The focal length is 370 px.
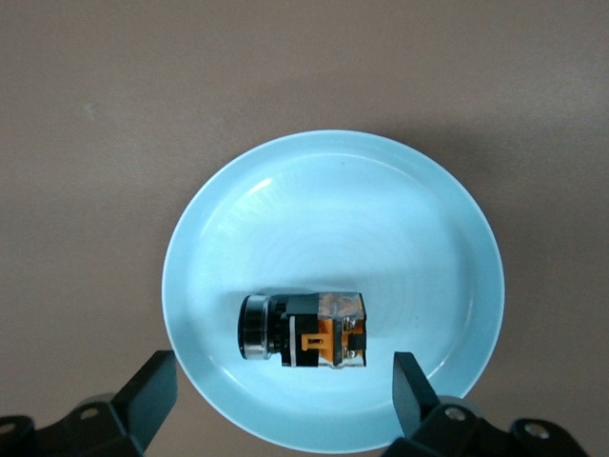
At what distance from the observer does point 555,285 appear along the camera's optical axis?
21.2 cm

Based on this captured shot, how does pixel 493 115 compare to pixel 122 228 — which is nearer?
pixel 493 115

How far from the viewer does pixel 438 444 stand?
0.295 feet

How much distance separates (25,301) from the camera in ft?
0.751

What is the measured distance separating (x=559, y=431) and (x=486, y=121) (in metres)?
0.154

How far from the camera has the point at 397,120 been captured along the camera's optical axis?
20.0cm

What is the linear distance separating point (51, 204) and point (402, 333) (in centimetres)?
22.1

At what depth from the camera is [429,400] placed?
11.5 centimetres

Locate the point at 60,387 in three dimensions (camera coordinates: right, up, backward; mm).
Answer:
(-162, -102, -239)

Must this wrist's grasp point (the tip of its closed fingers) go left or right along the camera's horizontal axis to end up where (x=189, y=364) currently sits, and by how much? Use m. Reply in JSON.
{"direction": "left", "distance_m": 0.058}

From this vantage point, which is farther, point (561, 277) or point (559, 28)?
point (561, 277)

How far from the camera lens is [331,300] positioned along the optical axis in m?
0.202

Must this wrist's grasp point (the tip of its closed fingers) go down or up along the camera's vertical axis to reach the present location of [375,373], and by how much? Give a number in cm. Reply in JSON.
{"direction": "down", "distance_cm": 2.3}

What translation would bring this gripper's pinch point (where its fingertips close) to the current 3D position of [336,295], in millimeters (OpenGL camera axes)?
(27, 26, -45)

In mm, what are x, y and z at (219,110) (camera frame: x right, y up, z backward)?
(-49, 67, -202)

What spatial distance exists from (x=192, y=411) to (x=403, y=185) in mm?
194

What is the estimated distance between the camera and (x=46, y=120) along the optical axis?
0.681 ft

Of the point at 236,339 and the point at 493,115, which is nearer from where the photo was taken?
the point at 493,115

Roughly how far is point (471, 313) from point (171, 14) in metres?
0.231

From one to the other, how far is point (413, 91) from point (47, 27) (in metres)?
0.201

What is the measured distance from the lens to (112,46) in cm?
19.8

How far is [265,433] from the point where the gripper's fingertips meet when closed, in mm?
81

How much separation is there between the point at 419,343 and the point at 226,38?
0.663ft

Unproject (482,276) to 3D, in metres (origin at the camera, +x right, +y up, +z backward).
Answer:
(0.095, -0.024, -0.199)

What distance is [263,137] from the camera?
0.204 m
